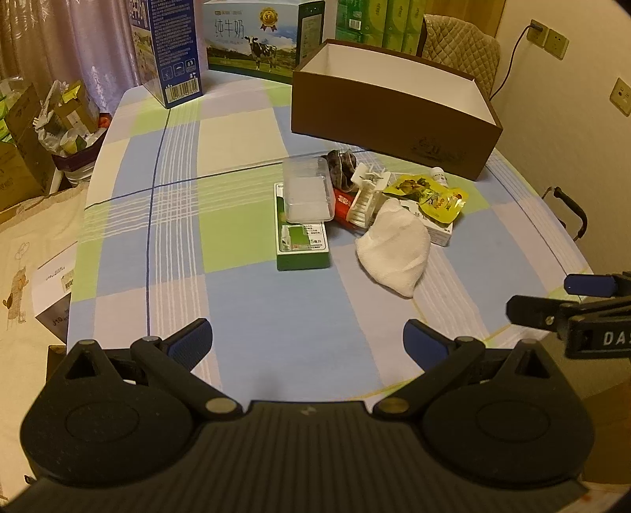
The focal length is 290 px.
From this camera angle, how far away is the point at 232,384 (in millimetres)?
251

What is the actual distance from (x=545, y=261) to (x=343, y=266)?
0.33 m

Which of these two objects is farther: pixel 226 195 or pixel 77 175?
pixel 77 175

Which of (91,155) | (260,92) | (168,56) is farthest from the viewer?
(91,155)

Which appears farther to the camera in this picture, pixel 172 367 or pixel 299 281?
pixel 299 281

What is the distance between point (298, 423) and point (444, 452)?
0.102ft

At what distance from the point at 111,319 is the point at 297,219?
0.24m

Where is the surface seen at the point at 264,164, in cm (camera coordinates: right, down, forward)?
(-6.7, -13.2, 43.3)

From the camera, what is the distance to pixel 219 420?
5.6 centimetres

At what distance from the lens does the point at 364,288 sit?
31.8 centimetres

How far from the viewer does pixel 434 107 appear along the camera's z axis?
366 mm

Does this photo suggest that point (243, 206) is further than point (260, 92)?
No

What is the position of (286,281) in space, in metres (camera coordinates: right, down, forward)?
(-0.024, 0.033, 0.320)

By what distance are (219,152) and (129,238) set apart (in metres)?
0.20

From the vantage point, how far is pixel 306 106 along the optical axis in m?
0.43

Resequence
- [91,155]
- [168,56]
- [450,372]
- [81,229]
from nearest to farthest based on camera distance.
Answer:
[450,372]
[81,229]
[168,56]
[91,155]

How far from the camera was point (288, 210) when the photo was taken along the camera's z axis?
12.95 inches

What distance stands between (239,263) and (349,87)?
0.29 metres

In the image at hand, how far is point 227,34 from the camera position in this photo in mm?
543

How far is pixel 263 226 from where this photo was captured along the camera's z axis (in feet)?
1.19

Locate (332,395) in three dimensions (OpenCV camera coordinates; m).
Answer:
(0.023, 0.134, 0.250)

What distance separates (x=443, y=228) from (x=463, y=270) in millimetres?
60

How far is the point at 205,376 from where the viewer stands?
0.25 metres
